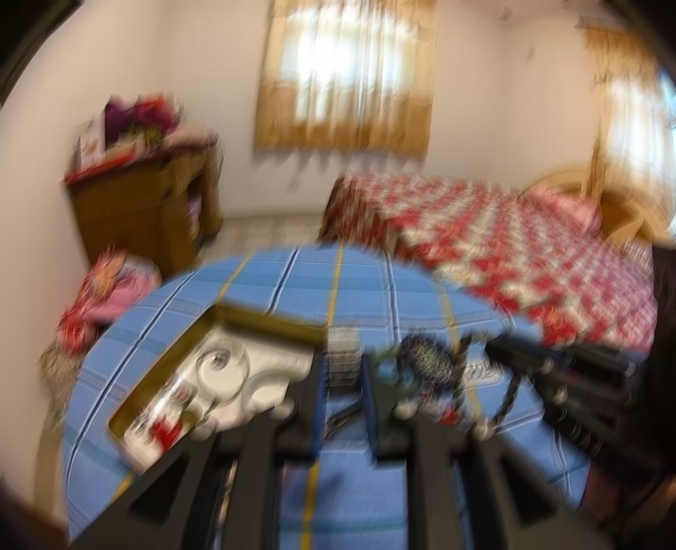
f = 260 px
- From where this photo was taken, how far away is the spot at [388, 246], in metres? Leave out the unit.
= 0.75
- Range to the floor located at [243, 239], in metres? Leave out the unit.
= 1.94
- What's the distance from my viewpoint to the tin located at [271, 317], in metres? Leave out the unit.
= 0.27
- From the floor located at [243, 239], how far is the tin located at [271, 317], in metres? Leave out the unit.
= 1.87
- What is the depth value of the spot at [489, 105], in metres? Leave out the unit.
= 1.80
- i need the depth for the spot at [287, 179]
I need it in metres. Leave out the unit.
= 2.05
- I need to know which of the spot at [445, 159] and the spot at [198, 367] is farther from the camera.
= spot at [445, 159]
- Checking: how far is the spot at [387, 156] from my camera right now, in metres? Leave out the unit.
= 2.10
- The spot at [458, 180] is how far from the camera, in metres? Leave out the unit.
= 2.30
